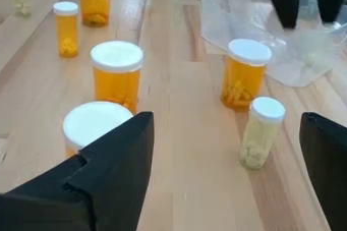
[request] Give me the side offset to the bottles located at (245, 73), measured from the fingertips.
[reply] Right by 3.4 centimetres.
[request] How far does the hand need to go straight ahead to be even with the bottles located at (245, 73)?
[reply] 22.0 centimetres.
